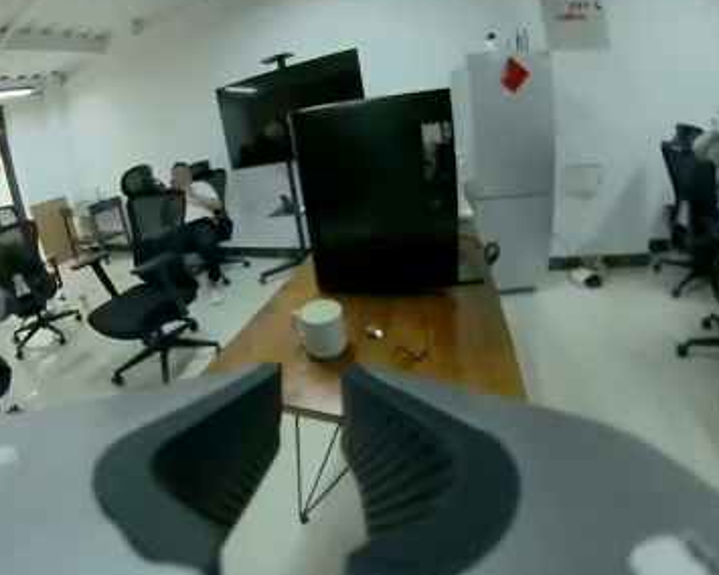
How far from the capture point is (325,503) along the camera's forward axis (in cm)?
94.0

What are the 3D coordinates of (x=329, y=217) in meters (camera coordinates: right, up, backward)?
(-0.073, 0.171, -0.732)

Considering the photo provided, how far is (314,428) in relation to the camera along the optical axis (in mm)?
1263

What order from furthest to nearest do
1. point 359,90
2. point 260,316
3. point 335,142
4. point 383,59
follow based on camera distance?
point 383,59
point 359,90
point 260,316
point 335,142

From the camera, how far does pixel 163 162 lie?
2.668 metres

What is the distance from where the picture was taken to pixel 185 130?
244.5 centimetres

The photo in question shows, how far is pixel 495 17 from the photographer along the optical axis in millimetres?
1524

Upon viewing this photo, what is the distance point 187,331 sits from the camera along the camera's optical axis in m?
1.920

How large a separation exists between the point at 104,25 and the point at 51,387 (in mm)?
3673

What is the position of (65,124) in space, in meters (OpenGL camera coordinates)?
(-4.375, 2.258, -2.849)

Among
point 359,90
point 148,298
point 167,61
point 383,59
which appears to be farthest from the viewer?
point 167,61

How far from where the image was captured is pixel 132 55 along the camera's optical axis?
2185 millimetres

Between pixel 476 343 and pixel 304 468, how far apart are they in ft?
2.781

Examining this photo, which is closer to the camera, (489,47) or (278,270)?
(489,47)

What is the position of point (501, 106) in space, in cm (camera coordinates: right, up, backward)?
(82.1, 95.4, -144.9)

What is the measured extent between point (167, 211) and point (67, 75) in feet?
13.734

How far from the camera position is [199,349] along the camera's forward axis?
5.734 ft

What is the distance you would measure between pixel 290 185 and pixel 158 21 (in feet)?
7.972

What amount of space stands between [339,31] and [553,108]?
5.303 feet

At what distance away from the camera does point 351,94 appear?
171.7 centimetres

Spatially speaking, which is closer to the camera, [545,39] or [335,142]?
[335,142]

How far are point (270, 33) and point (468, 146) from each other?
1877 millimetres

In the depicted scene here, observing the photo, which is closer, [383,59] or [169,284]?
[169,284]
